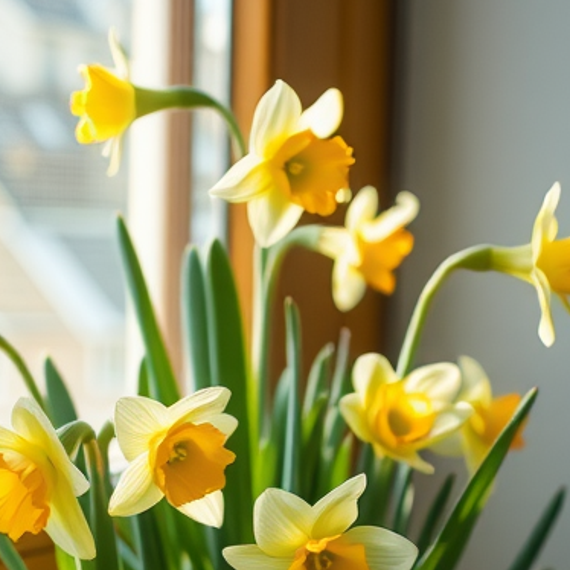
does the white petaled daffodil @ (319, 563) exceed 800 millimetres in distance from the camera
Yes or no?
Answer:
no
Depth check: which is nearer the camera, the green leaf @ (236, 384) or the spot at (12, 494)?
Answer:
the spot at (12, 494)
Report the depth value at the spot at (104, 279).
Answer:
970 millimetres
